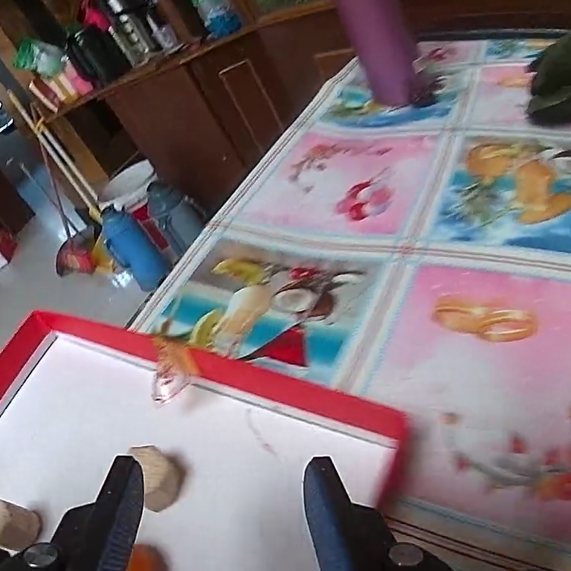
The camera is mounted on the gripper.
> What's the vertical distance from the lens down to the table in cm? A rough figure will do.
~17 centimetres
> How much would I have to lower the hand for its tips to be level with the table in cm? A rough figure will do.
~7 centimetres
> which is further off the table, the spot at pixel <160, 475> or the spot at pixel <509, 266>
the spot at pixel <160, 475>
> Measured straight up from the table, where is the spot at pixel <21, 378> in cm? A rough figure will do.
~2 centimetres
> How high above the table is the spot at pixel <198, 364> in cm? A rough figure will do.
~3 centimetres
